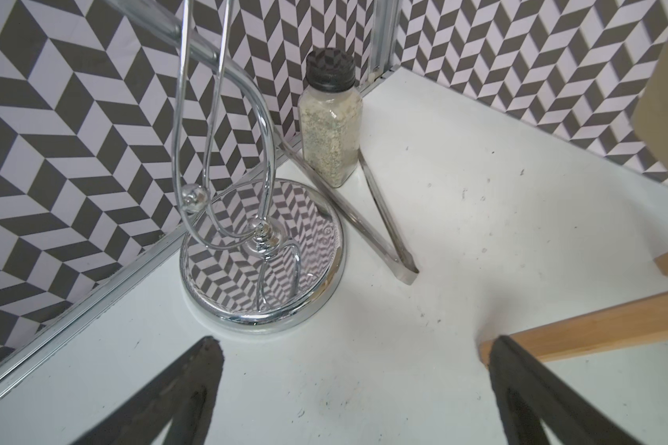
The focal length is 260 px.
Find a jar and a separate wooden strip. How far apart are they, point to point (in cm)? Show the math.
Jar: pixel (331, 97), depth ≈ 25.0 cm
Separate wooden strip: pixel (609, 329), depth ≈ 15.5 cm
Difference in the image plane ≈ 23.2 cm
Depth difference = 25.0 - 15.5 = 9.5 cm
Straight-line distance = √(difference in the image plane² + depth difference²) = √(23.2² + 9.5²) = 25.1 cm
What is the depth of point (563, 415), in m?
0.060
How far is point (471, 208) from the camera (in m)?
0.335
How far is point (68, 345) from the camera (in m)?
0.231
